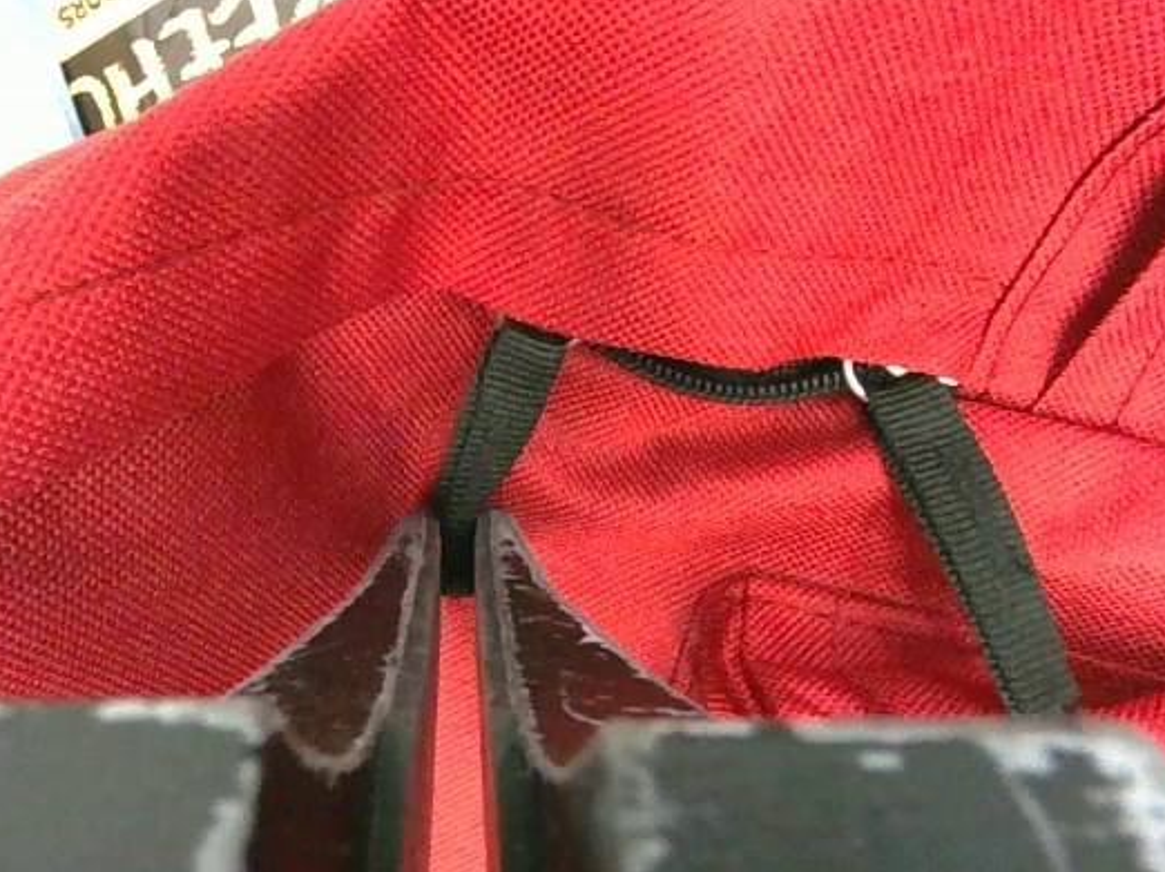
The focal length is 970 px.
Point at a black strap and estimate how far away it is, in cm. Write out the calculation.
Position in the image: (940, 471)
Edges: (938, 554), (1012, 517)
Size in pixels = √((1012 − 938)² + (554 − 517)²) = 83 px
Real size ≈ 1.0 cm
Distance from the camera = focal length × real size ÷ size in pixels = 970 × 1.0 ÷ 83 = 11.7 cm
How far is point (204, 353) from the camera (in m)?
0.111
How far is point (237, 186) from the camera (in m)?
0.107
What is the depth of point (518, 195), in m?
0.121
